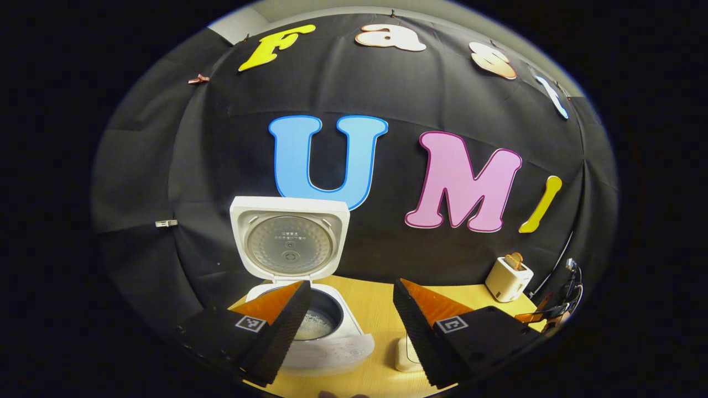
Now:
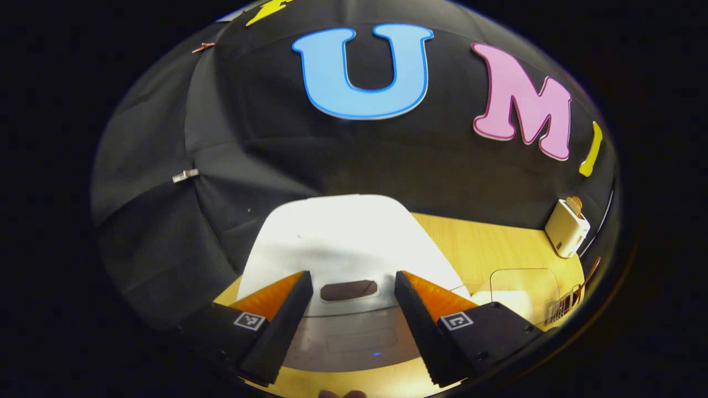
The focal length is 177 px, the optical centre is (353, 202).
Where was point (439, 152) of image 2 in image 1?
[375, 238]
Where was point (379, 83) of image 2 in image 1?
[333, 184]
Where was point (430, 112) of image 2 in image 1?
[371, 208]
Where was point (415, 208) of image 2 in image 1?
[357, 277]
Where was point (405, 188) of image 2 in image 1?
[344, 263]
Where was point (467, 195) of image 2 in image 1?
[401, 267]
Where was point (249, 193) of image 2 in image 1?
[218, 249]
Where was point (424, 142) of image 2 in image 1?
[363, 230]
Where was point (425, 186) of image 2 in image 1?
[365, 261]
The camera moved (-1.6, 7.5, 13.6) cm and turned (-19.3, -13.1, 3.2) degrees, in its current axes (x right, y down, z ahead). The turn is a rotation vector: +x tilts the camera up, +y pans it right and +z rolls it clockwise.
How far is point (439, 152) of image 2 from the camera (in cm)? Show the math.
Same point in image 1: (375, 238)
Lens distortion: too large to triangulate
Estimated depth ≈ 37.4 cm
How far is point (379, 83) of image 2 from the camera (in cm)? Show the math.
Same point in image 1: (333, 184)
Lens distortion: too large to triangulate
Estimated depth ≈ 30.1 cm
